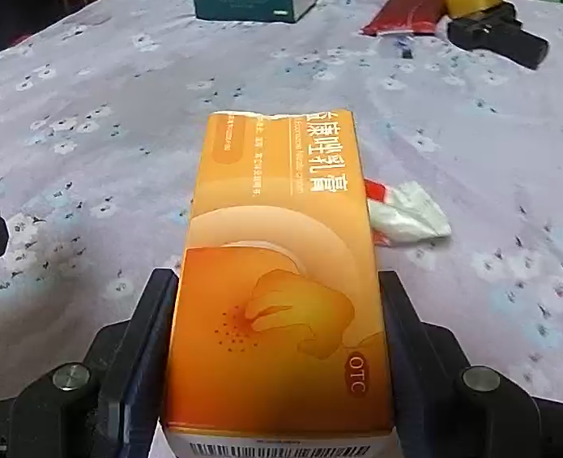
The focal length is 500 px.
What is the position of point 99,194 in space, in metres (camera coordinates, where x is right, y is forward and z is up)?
(-0.135, 0.351, 0.023)

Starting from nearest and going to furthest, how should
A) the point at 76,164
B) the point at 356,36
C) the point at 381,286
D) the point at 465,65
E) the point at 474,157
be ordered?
the point at 381,286
the point at 474,157
the point at 76,164
the point at 465,65
the point at 356,36

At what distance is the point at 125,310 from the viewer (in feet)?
0.878

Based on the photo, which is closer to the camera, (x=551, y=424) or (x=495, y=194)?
(x=551, y=424)

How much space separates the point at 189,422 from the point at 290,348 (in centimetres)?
2.6

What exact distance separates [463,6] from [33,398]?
0.598 meters

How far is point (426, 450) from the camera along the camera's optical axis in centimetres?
7.4

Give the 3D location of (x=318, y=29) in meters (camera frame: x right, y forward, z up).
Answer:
(0.045, 0.556, 0.235)

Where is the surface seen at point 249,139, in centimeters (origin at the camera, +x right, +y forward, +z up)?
(-0.9, 14.4, 2.6)

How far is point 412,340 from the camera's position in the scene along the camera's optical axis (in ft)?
0.314

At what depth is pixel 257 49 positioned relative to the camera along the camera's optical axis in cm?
52.7

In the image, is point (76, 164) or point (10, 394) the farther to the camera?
point (76, 164)

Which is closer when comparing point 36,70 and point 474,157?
point 474,157

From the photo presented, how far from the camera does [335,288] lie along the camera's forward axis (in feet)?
0.366

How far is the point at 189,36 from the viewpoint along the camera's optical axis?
580mm

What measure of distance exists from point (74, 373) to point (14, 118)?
0.468 m

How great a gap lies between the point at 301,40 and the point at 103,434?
1.717ft

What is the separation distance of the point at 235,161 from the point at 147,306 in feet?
0.167

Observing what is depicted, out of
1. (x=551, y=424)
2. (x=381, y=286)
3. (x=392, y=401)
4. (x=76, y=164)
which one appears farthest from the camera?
(x=76, y=164)

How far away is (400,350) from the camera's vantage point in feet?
0.311

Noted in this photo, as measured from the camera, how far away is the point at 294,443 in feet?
0.305

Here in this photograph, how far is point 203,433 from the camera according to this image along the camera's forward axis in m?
0.092

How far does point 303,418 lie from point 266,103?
0.370 m
